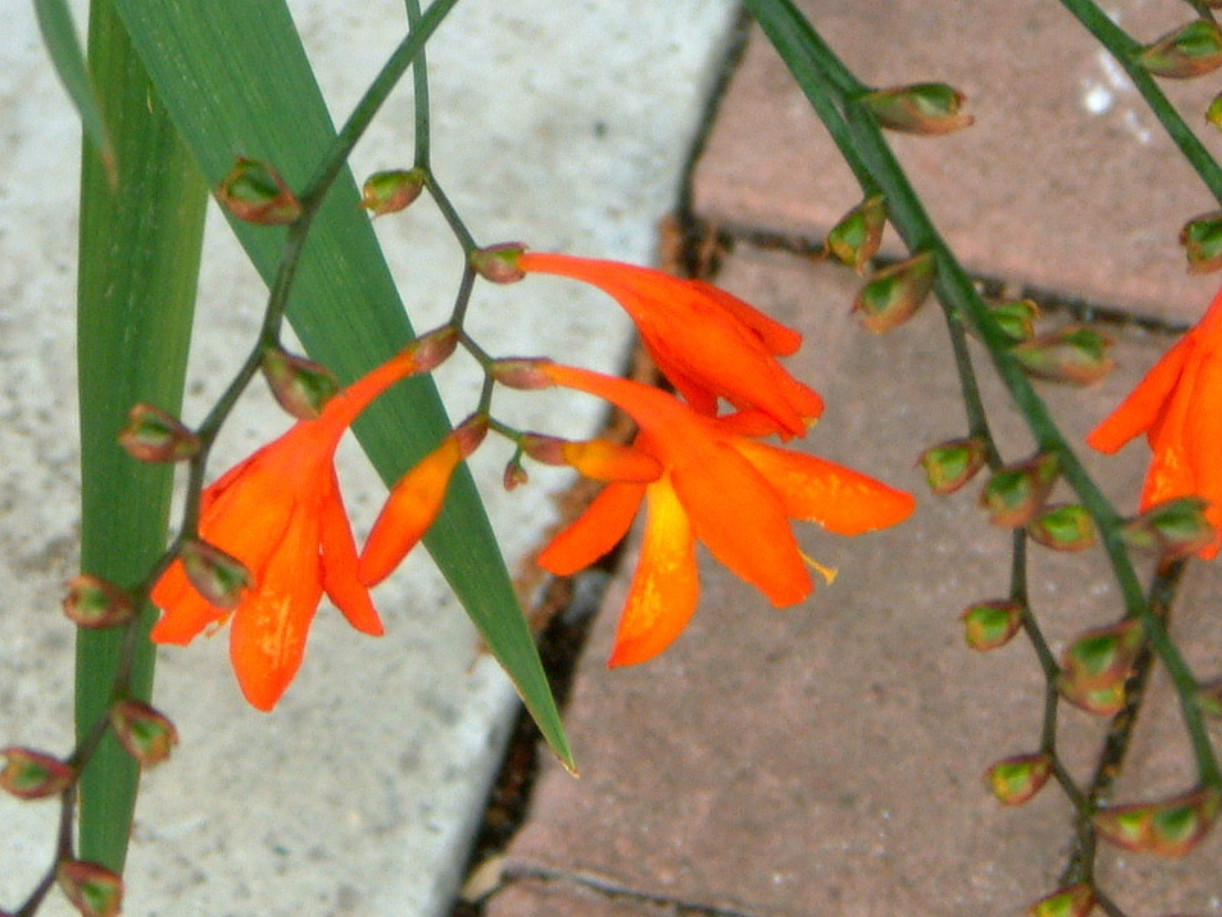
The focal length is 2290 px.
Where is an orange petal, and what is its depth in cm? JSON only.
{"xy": [277, 616], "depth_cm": 22.7}
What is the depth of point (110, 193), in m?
0.271
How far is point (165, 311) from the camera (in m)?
0.273
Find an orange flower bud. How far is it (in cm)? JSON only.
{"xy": [416, 503], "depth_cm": 23.0}
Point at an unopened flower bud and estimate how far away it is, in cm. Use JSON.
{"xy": [594, 459], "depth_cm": 23.2}
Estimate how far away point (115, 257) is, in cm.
26.9
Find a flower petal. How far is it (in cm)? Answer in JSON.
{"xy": [827, 491], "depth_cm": 24.0}
